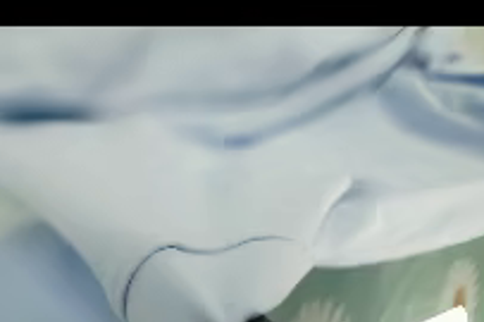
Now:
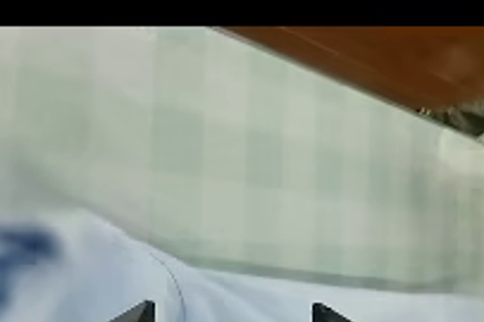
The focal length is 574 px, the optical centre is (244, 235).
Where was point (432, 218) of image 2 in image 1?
out of view
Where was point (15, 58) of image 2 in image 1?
out of view
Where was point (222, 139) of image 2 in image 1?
out of view
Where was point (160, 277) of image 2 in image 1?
out of view
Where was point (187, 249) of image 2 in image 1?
out of view
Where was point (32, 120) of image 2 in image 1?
out of view
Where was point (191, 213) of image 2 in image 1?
out of view
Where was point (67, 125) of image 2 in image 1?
out of view
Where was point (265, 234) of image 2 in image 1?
out of view
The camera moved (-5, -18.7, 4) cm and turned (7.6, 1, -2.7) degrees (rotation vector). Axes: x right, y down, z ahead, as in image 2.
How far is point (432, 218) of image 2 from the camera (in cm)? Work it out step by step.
Match in image 1: out of view, so can't triangulate
Depth by eye ≈ 57.0 cm
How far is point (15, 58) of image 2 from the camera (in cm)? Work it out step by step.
Match in image 1: out of view, so can't triangulate
Depth by eye ≈ 26.1 cm
